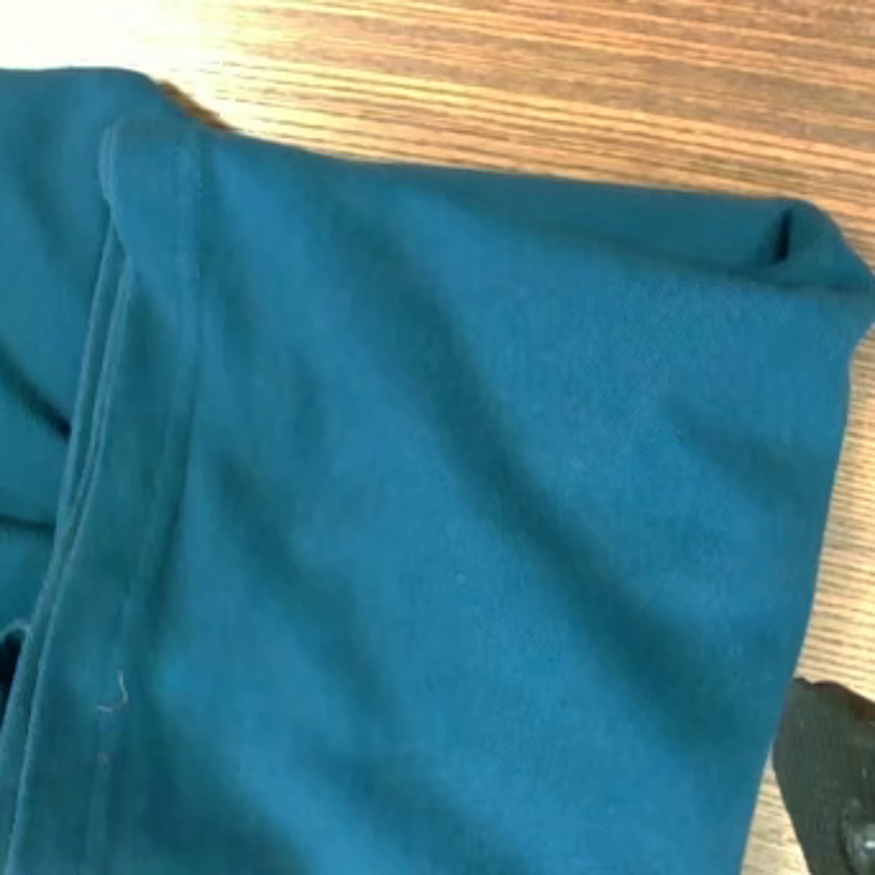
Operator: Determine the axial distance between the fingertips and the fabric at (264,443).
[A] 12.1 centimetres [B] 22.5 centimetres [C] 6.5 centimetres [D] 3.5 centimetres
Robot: A
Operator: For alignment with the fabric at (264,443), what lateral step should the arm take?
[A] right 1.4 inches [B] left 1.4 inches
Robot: B
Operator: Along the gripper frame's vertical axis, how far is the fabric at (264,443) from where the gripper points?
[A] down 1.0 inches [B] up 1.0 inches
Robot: A
